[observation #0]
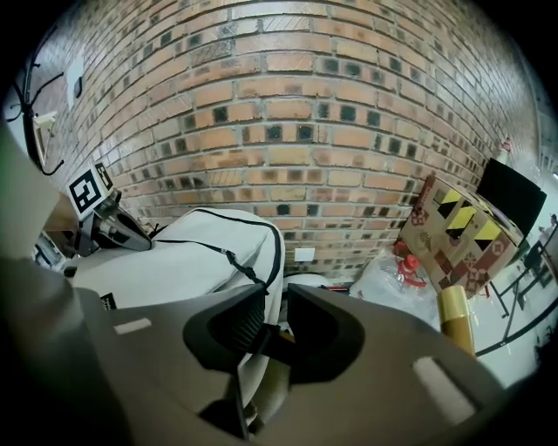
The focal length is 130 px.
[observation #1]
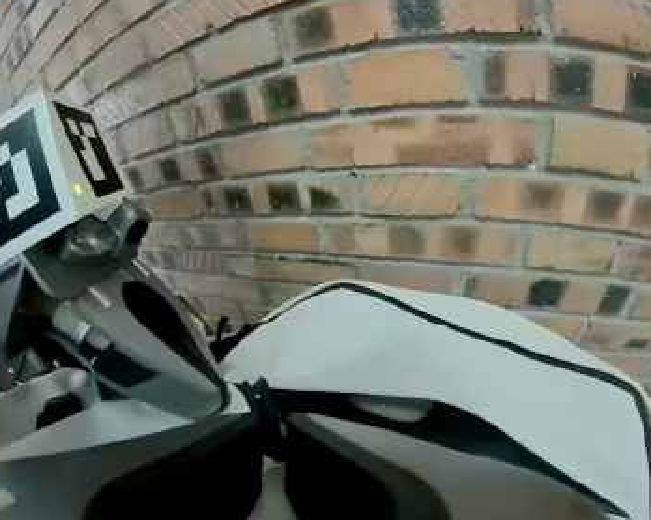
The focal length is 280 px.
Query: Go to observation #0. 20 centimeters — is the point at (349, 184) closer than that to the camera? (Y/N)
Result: N
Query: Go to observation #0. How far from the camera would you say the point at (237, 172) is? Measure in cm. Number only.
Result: 37.4
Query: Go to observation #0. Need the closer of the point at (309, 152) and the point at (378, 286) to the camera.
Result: point at (309, 152)
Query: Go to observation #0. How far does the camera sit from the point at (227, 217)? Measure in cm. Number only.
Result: 29.2
